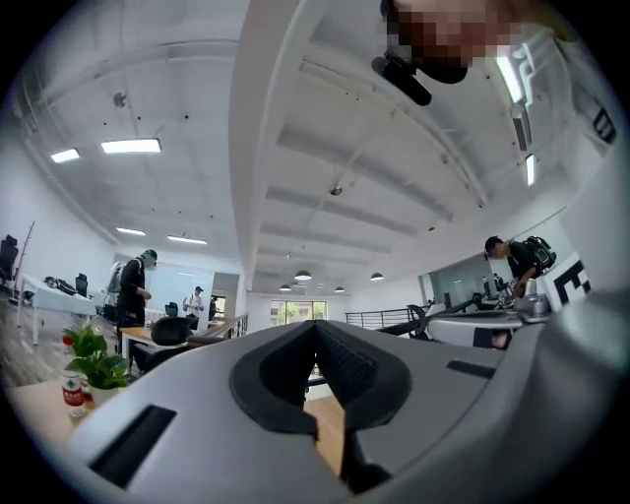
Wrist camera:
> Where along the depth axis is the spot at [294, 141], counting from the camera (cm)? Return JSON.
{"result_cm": 221.0}
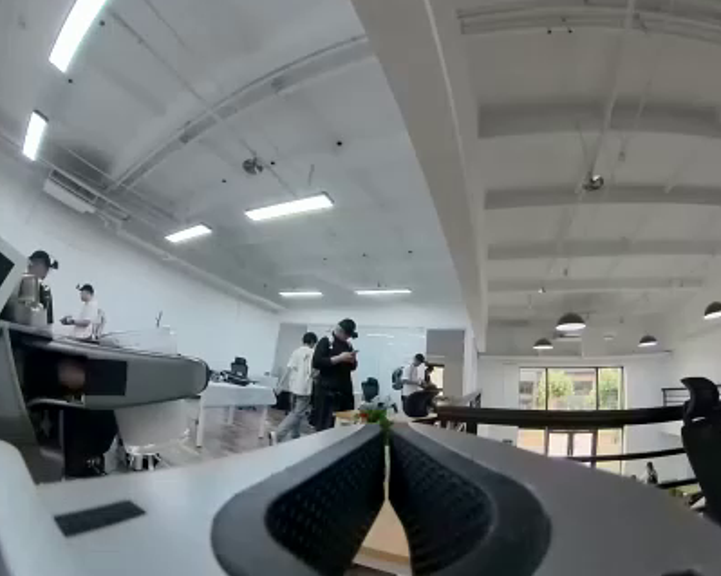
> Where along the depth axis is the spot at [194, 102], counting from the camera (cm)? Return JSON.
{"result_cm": 244.5}
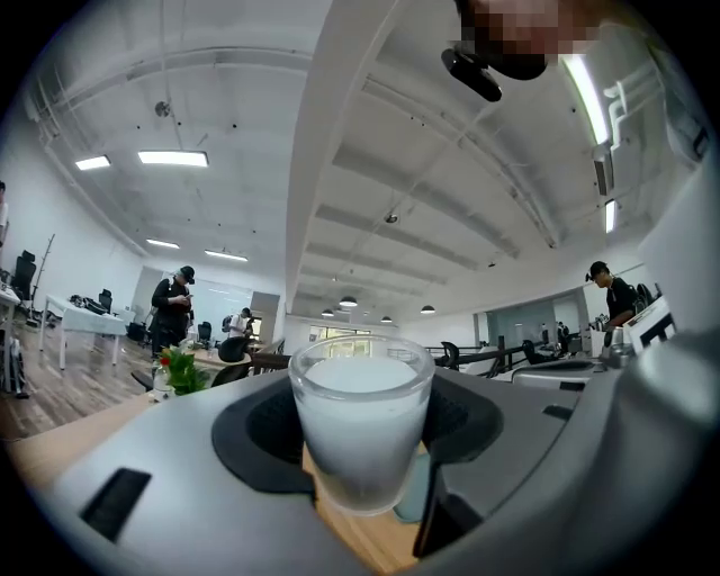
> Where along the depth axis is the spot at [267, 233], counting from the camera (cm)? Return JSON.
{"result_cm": 443.1}
